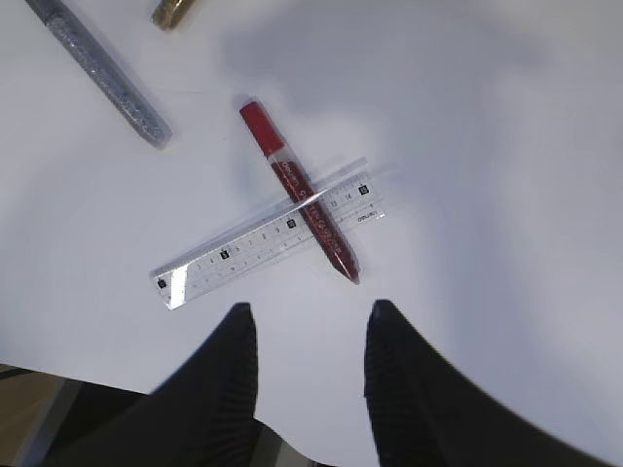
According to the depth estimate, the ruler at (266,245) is 30.6 cm from the camera.
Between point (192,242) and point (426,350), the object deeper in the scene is point (192,242).
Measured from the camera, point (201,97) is 30.1 cm away.
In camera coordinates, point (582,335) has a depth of 30.7 cm.
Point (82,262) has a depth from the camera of 32.8 cm.
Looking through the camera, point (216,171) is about 30.8 cm away.
